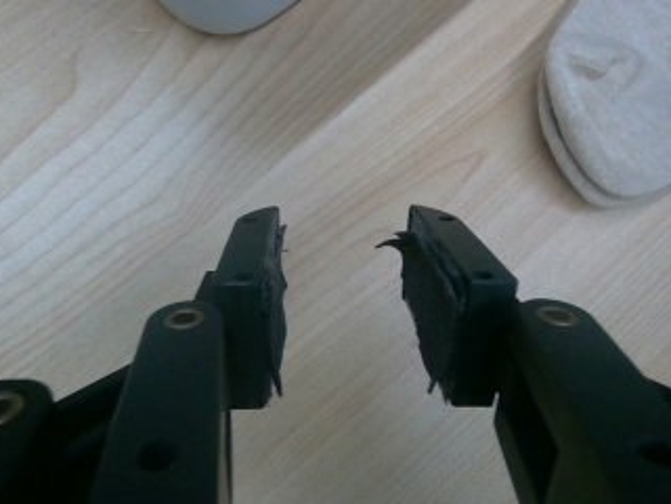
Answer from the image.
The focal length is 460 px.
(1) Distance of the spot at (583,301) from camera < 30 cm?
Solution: Yep.
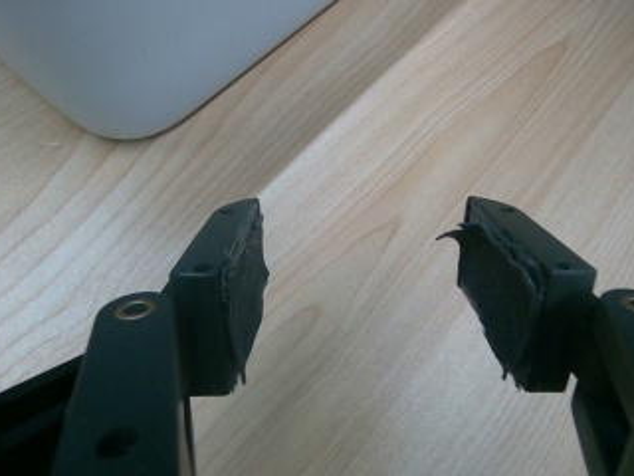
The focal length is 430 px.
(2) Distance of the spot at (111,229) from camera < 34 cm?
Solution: Yep.
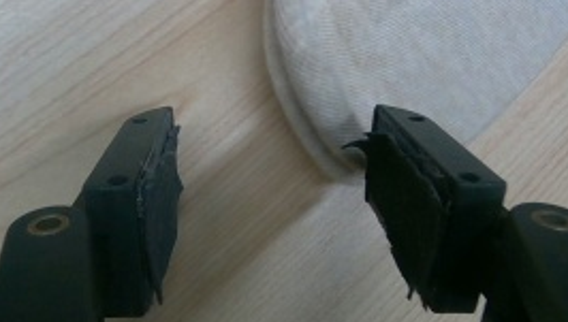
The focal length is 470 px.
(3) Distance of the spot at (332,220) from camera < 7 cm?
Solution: Nope.
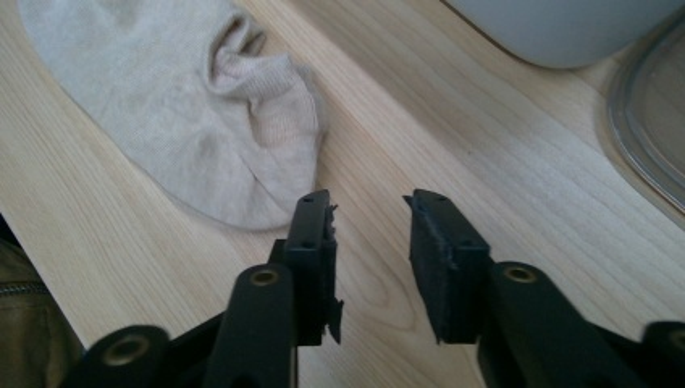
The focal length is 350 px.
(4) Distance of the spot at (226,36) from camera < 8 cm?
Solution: Nope.
